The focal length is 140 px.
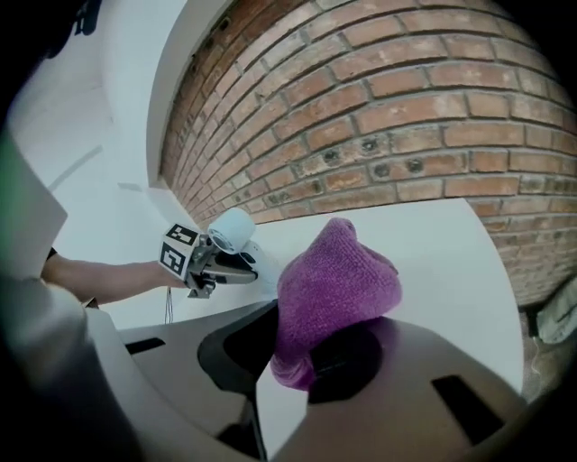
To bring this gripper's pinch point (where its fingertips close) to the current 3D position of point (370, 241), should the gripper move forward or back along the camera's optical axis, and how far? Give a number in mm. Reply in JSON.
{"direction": "forward", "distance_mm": 154}

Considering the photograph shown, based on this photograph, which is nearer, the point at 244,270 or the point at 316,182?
the point at 244,270

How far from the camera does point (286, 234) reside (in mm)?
450

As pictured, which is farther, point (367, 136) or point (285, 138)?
point (285, 138)

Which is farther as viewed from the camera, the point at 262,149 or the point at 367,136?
the point at 262,149

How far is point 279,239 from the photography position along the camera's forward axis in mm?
443

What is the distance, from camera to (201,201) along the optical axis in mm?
793

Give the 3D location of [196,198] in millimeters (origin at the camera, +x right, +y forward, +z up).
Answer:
(-665, 804, 246)

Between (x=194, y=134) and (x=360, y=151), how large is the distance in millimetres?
657

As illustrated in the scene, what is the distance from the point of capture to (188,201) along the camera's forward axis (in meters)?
0.908

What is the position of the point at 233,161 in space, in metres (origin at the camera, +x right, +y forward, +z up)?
(-0.225, 0.453, 0.271)

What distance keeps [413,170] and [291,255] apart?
1.176ft

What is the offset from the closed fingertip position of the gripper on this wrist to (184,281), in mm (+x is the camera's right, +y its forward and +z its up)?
(-202, 107, -40)

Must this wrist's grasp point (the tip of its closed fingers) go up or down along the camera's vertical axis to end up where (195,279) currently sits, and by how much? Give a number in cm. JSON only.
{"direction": "down", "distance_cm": 3.2}

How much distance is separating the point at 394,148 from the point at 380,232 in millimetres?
185

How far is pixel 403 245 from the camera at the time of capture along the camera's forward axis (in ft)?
0.690

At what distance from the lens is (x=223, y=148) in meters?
0.430

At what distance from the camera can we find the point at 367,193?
31.7 centimetres

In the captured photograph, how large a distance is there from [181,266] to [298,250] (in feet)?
0.873

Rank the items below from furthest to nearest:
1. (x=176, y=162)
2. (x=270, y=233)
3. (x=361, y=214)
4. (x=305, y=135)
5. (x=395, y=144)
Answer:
(x=176, y=162) > (x=270, y=233) > (x=361, y=214) > (x=305, y=135) > (x=395, y=144)

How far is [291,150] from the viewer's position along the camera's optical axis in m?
0.334

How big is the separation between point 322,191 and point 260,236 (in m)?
0.295

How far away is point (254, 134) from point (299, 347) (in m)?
0.475

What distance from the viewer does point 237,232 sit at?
0.199 meters

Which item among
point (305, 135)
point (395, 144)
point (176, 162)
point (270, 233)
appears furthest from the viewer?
point (176, 162)

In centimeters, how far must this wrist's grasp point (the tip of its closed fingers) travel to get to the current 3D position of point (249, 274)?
15.7

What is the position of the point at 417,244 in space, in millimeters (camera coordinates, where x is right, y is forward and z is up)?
(226, 194, -18)
